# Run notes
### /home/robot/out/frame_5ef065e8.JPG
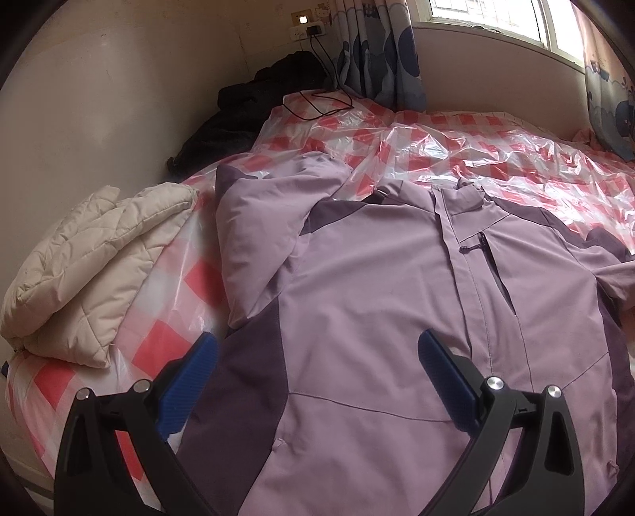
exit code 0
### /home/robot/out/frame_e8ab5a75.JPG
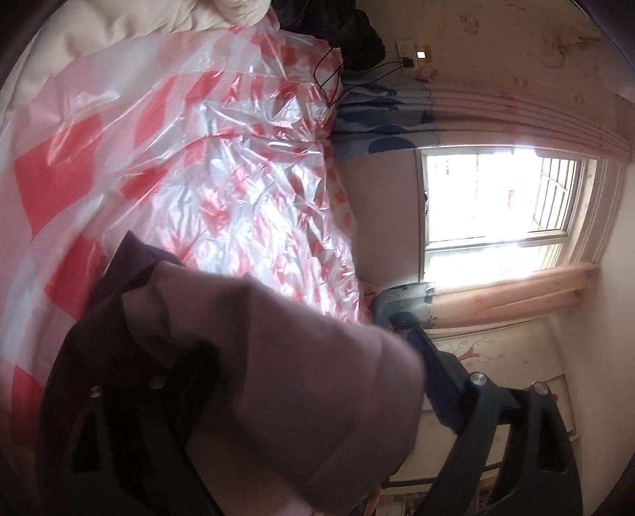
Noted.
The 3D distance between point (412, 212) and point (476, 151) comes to fifty-two centimetres.
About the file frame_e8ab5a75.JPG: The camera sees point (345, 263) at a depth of one hundred four centimetres.
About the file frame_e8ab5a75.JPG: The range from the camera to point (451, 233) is one hundred thirty-eight centimetres.
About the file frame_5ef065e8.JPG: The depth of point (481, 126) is fifty-nine centimetres.
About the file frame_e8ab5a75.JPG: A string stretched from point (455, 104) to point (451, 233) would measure eighty-six centimetres.
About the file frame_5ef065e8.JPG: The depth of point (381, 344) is twenty-two centimetres.
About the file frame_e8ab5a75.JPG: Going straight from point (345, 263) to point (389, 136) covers fifty-six centimetres.
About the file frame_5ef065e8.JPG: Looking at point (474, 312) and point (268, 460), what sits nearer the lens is point (268, 460).
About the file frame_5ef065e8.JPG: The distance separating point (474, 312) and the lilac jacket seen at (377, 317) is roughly eleven centimetres.
